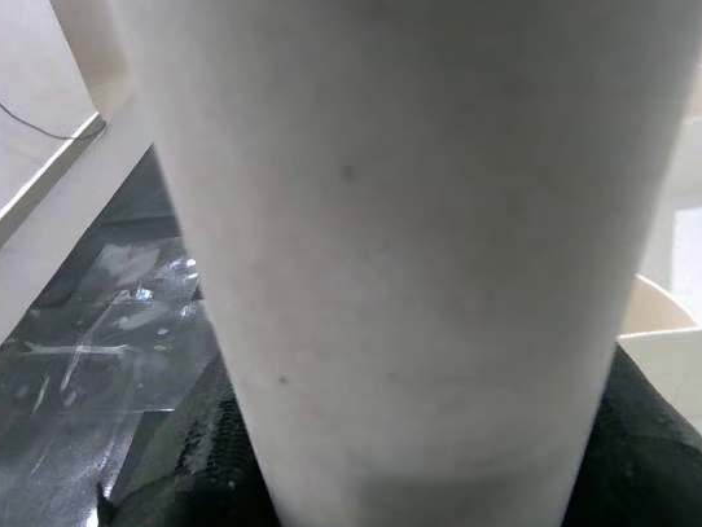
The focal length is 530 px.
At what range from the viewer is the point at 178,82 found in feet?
0.153

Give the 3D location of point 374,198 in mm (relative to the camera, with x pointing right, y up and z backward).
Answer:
(2, 6, -48)

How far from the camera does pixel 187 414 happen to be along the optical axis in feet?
0.228

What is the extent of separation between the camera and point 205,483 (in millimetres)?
59

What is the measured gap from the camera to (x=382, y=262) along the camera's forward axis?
5.1cm

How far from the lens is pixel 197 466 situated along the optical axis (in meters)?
0.061

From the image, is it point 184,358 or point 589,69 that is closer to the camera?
point 589,69

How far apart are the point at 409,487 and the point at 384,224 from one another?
0.027 metres

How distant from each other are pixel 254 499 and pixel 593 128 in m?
0.053

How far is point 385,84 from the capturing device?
0.142 feet

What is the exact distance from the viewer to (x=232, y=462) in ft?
0.200

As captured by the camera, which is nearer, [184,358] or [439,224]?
[439,224]

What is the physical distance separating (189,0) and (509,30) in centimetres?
2.5

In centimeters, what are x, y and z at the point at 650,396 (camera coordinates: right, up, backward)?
(3.8, -1.7, -6.5)

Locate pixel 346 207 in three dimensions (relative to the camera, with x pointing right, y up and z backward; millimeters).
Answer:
(0, 5, -49)

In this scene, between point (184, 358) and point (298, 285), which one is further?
point (184, 358)

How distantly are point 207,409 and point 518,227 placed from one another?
0.150 feet

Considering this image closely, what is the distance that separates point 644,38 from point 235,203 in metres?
0.039

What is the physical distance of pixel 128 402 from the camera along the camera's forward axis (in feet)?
0.839

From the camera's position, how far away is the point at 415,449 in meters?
0.052
